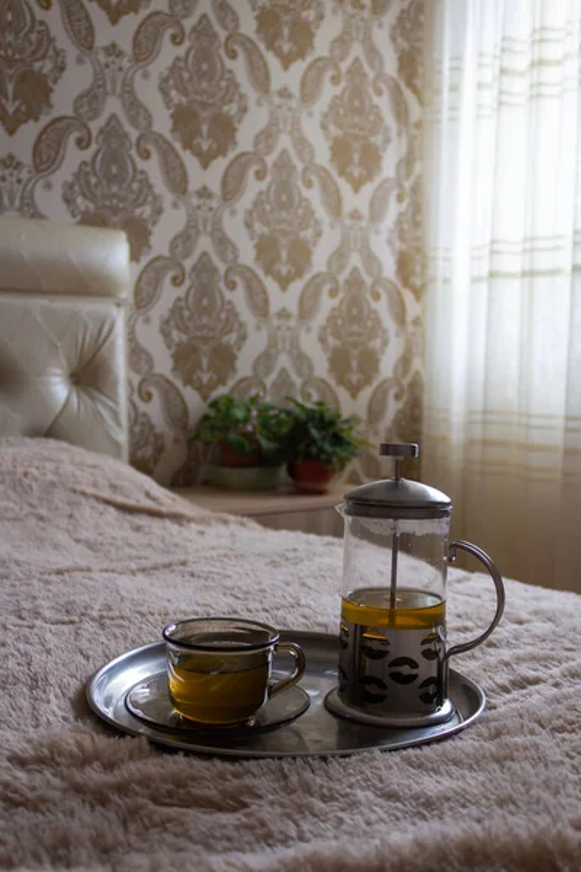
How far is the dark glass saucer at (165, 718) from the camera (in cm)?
77.2
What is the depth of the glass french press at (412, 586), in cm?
80.1
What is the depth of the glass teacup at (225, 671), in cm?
72.9
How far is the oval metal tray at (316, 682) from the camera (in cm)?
74.8
